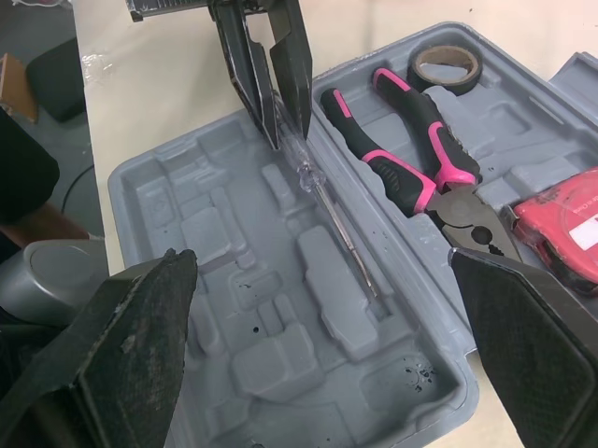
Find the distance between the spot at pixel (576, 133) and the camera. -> 0.190 metres
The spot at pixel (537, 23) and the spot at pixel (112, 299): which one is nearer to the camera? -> the spot at pixel (112, 299)
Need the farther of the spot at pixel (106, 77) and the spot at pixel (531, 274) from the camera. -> the spot at pixel (106, 77)
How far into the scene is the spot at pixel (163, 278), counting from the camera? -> 0.076 metres
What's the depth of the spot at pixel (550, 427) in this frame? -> 0.062 metres
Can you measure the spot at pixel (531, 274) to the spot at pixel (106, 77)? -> 0.339 metres
